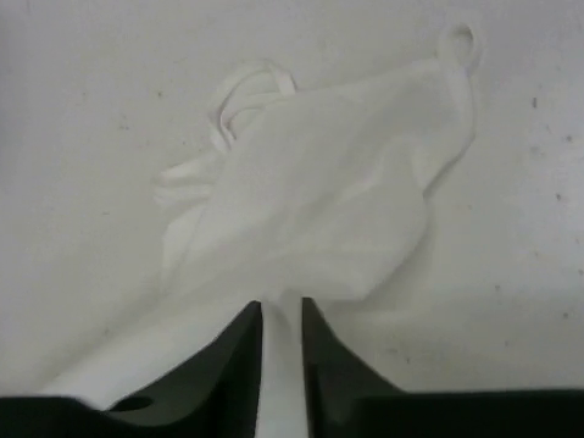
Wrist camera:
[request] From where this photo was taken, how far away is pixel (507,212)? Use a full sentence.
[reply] From the lens, pixel (507,212) is about 0.199 meters away.
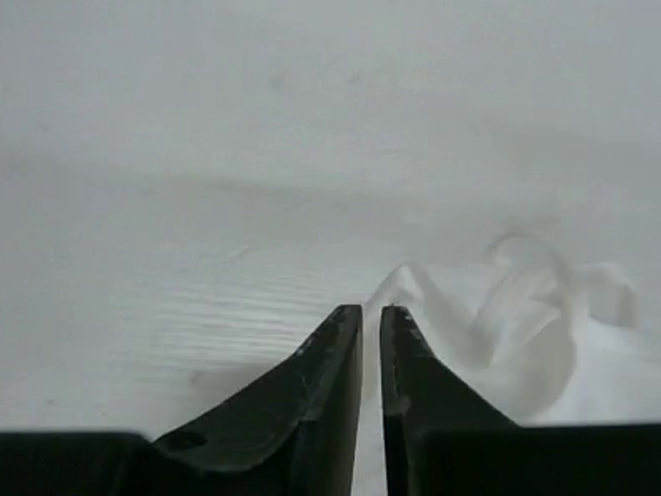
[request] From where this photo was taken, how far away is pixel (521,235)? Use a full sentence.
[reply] From the lens, pixel (521,235) is about 0.344 meters away.
